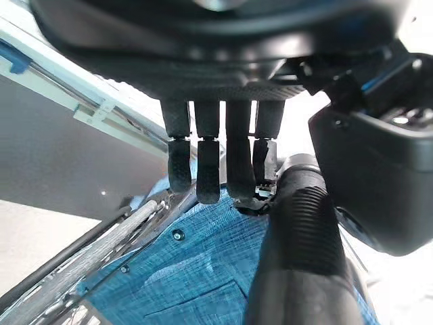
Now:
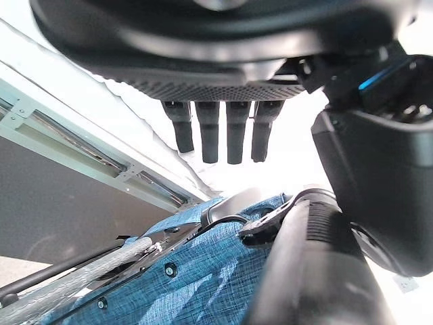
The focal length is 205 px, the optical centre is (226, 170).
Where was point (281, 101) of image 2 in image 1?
on the gripper
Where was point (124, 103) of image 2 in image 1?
hidden
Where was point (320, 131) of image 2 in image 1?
on the gripper
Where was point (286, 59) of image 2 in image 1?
on the gripper
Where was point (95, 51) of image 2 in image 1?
on the gripper
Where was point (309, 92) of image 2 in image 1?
on the gripper
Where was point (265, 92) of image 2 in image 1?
on the gripper
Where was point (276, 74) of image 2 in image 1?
on the gripper
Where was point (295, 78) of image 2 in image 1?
on the gripper
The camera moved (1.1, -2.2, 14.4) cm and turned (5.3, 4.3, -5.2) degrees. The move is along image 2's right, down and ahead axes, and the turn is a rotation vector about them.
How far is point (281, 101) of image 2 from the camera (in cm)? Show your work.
In image 1: it moves with the camera, so can't triangulate
Depth ≈ 9.2 cm
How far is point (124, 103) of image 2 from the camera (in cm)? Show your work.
In image 1: hidden, so can't triangulate
Depth ≈ 32.9 cm
